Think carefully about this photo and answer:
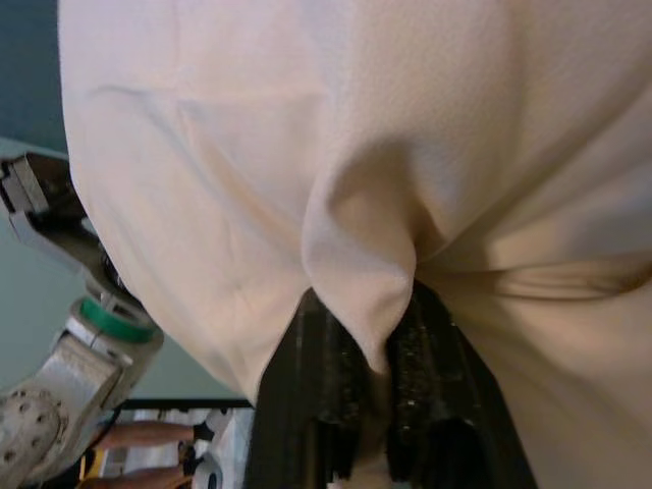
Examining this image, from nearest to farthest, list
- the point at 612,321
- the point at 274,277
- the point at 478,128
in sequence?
1. the point at 478,128
2. the point at 612,321
3. the point at 274,277

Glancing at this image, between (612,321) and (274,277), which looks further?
(274,277)

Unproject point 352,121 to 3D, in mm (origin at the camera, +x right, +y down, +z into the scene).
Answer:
(4, -17, 59)

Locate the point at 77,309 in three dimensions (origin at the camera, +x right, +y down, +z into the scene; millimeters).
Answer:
(-147, 40, 244)

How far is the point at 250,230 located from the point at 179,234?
0.039m

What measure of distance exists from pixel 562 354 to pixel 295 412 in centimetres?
6.0

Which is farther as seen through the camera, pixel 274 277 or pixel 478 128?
pixel 274 277

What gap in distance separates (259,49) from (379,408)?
66mm

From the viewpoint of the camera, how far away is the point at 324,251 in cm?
6.7

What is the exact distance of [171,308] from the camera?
14.8 centimetres

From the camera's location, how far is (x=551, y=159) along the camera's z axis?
0.063 meters

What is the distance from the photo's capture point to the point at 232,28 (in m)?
0.078

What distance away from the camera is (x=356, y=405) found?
2.50 inches

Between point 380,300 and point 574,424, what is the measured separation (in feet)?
0.181

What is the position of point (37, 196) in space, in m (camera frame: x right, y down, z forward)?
(-0.160, -0.025, 0.228)

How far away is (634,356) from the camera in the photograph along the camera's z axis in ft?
0.267

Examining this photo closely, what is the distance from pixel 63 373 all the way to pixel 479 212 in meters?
0.261

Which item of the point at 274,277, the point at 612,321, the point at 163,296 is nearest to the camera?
the point at 612,321

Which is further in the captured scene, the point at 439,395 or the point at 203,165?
the point at 203,165

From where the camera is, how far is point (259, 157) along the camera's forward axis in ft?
0.266

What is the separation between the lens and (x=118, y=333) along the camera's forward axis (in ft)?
0.794

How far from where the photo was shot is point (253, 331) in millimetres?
119
